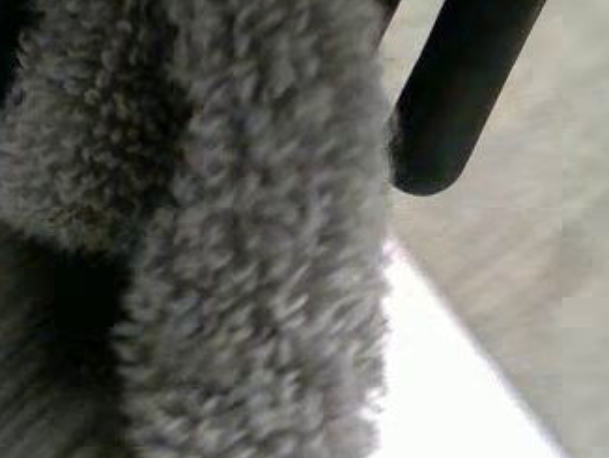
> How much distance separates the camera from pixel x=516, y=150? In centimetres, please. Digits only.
64.8
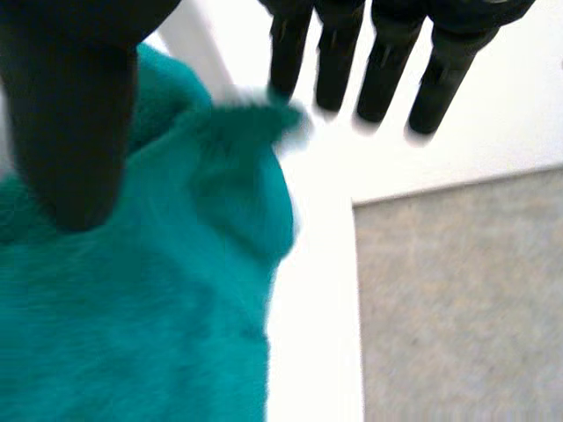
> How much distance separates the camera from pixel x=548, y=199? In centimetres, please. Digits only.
71.1
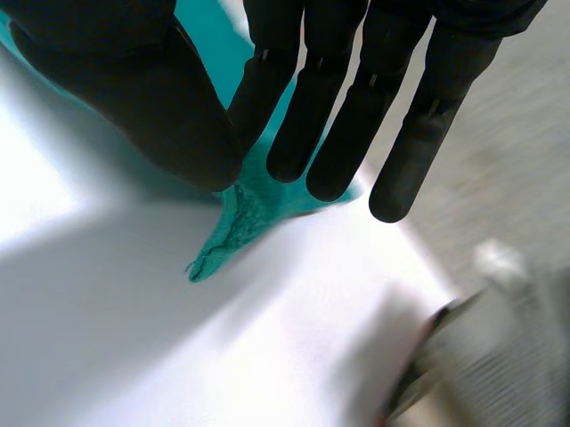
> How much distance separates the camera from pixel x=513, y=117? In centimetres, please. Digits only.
48.3
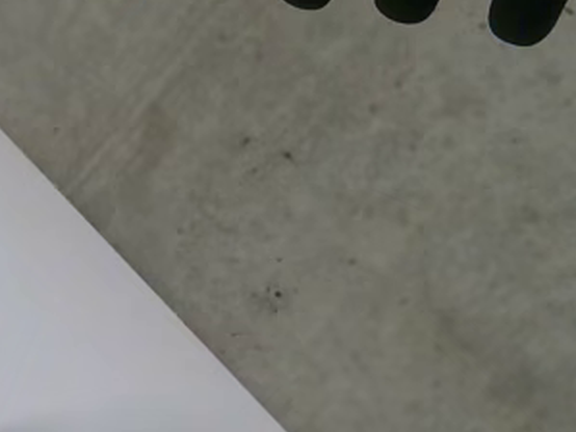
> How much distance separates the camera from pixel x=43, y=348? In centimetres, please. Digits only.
40.6
